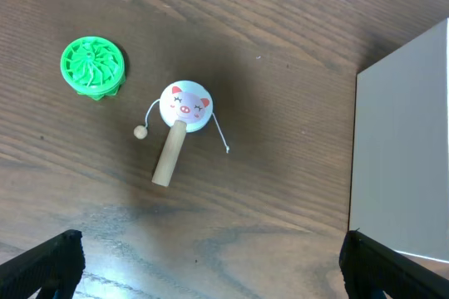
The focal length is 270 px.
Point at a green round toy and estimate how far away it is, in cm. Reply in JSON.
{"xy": [92, 61], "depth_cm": 22.6}
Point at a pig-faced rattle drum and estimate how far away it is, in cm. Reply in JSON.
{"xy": [186, 105], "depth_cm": 25.1}
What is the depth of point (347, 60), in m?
0.31
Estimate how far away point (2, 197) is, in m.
0.22
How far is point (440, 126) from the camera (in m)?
0.19
